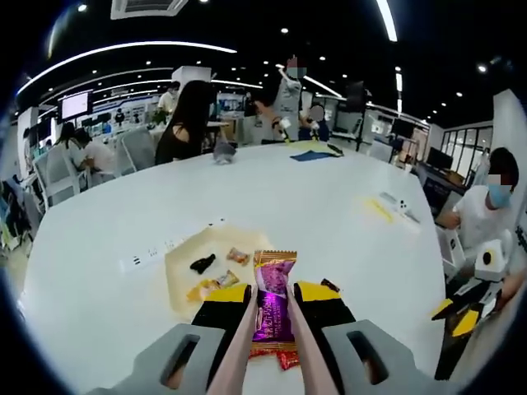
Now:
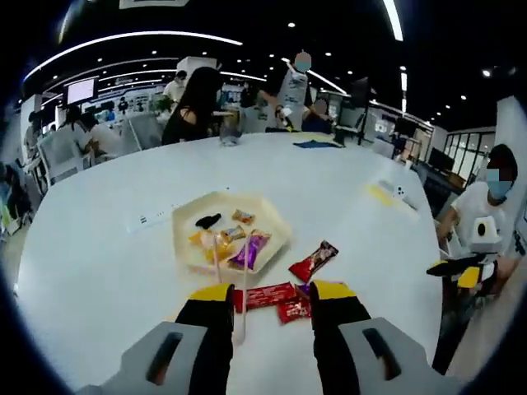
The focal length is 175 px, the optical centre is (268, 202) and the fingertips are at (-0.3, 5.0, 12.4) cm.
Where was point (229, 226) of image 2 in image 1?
[222, 271]
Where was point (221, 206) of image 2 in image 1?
[216, 245]
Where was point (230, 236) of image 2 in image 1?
[223, 285]
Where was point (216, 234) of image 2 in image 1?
[209, 283]
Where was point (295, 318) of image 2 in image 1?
[294, 365]
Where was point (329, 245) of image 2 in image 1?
[330, 284]
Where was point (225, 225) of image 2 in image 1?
[219, 267]
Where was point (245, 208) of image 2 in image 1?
[241, 245]
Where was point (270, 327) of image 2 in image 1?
[271, 372]
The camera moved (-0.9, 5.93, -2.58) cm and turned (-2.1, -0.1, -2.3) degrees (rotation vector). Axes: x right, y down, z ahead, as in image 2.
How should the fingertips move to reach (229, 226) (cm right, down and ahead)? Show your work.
Match in image 1: (222, 271)
Lens distortion: too large to triangulate
Estimated depth ≈ 32.1 cm
Right of the camera ≈ -7.4 cm
Down from the camera ≈ 4.5 cm
From the fingertips = (right, down, depth) - fingertips = (-7.4, 4.5, 32.1) - (-0.3, 5.0, 12.4) = (-7.1, -0.5, 19.7) cm
Is that point where the fingertips would close? no
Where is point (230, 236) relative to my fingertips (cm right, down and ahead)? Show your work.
Match in image 1: (223, 285)
Lens distortion: too large to triangulate
Estimated depth ≈ 28.8 cm
Right of the camera ≈ -6.4 cm
Down from the camera ≈ 5.8 cm
From the fingertips = (right, down, depth) - fingertips = (-6.4, 5.8, 28.8) - (-0.3, 5.0, 12.4) = (-6.1, 0.8, 16.4) cm
Is that point where the fingertips would close? no
